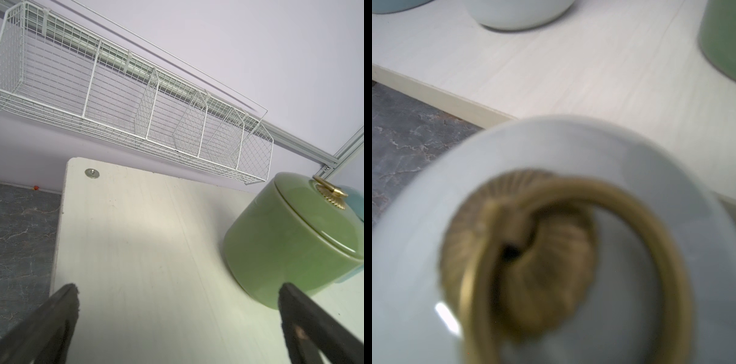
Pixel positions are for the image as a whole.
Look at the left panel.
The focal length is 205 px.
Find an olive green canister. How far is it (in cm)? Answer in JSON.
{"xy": [296, 236], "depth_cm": 13.2}
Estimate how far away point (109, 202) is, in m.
0.17
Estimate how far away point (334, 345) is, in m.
0.06
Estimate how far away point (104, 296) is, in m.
0.12
